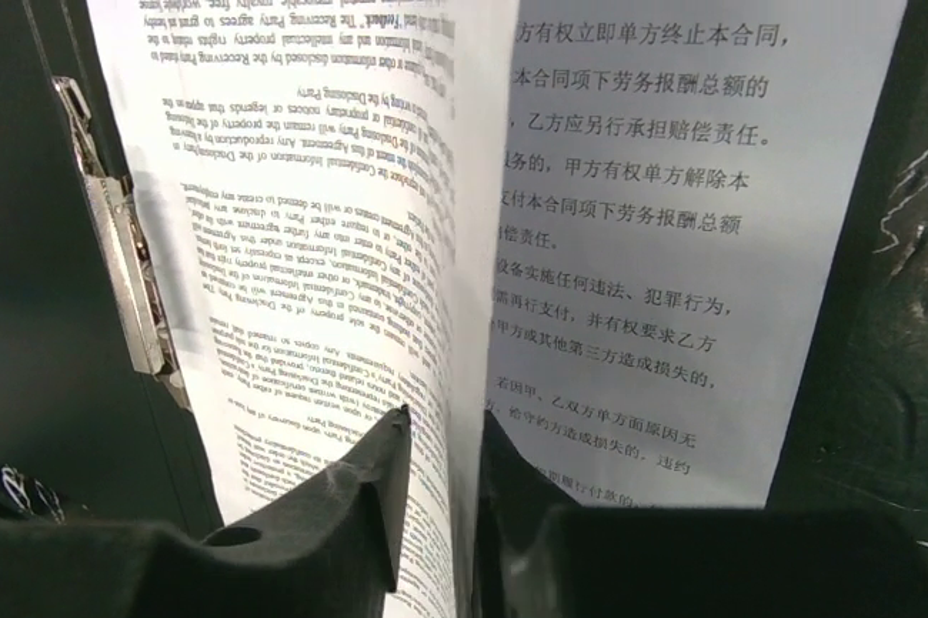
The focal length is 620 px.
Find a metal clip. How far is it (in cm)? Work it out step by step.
Pixel: (110, 199)
Opposite edges: (77, 84), (161, 382)
Span in pixels = √((161 − 77)² + (382 − 84)²) = 310 px
True span ≈ 11.3 cm
Distance from the camera = focal length × true span ÷ span in pixels = 620 × 11.3 ÷ 310 = 22.6 cm
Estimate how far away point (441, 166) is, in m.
0.15
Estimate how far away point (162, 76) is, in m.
0.19
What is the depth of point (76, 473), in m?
0.35
